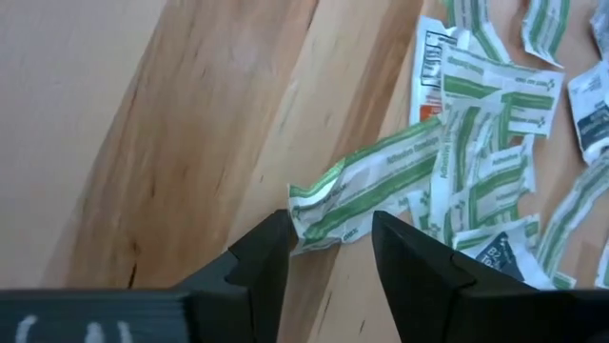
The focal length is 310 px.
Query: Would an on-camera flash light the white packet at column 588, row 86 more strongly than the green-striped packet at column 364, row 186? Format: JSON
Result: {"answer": "no"}
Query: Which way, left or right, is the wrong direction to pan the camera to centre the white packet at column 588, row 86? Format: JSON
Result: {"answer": "left"}
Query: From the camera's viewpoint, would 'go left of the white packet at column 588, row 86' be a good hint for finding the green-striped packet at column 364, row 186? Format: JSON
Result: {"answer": "yes"}
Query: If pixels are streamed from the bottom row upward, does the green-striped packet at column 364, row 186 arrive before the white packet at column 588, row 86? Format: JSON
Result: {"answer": "yes"}
